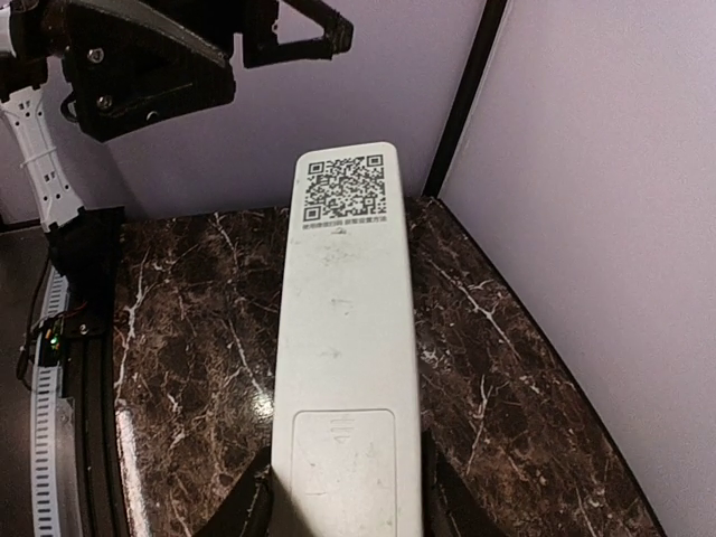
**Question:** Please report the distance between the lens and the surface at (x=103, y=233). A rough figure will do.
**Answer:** 460 millimetres.

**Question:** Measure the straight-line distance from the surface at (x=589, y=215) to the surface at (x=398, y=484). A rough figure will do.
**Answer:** 646 millimetres.

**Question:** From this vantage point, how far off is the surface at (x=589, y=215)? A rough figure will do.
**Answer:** 561 millimetres.

